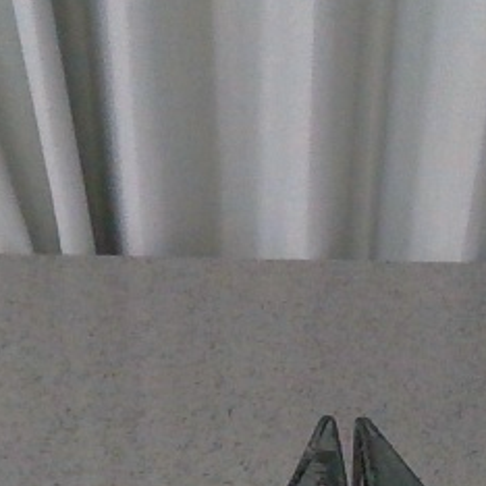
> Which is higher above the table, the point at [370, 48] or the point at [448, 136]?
the point at [370, 48]
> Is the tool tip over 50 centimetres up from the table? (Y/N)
N
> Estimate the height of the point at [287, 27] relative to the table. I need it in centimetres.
about 18.9 centimetres
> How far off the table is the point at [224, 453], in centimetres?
about 0.0 centimetres
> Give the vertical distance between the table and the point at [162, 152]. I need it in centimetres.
about 8.6 centimetres
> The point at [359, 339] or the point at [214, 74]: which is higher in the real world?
the point at [214, 74]
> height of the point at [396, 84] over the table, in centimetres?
about 13.7 centimetres
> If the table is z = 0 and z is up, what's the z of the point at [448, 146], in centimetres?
about 9.6 centimetres
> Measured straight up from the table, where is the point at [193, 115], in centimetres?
about 11.1 centimetres
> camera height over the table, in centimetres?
about 35.5 centimetres
